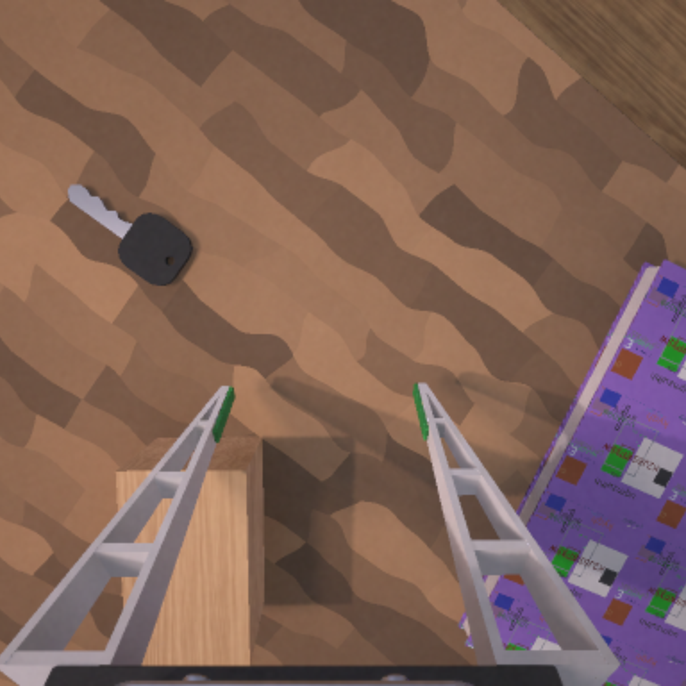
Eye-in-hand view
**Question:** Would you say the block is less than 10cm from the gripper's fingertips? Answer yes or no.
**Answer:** yes

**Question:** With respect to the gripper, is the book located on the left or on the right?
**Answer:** It's right for the book.

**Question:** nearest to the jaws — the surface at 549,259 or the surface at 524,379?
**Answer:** Nearer: the surface at 524,379

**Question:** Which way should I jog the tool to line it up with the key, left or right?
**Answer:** For the key, it's left.

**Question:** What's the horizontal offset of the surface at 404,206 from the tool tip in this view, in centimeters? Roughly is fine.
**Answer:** 3cm right, more or less.

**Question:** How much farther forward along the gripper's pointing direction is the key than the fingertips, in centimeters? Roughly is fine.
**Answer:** 4cm.

